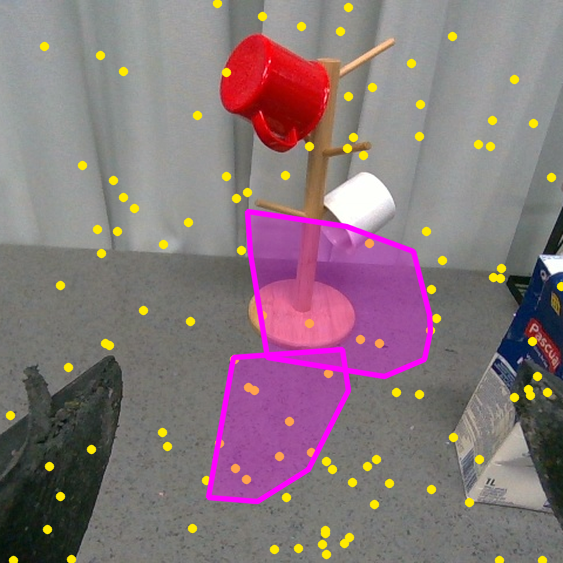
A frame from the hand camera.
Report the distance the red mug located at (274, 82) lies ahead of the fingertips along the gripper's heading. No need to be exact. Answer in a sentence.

Along where the gripper points, the separation between its tips and the red mug located at (274, 82) is 324 millimeters.

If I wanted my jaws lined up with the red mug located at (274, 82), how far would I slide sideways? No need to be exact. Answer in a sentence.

Relative to the jaws, the side-to-side position of the red mug located at (274, 82) is 7 millimeters to the left.

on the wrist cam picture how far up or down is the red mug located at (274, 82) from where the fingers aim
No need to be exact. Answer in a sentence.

Seen from the wrist camera, the red mug located at (274, 82) sits off the gripper axis vertically, at 23 millimeters up.

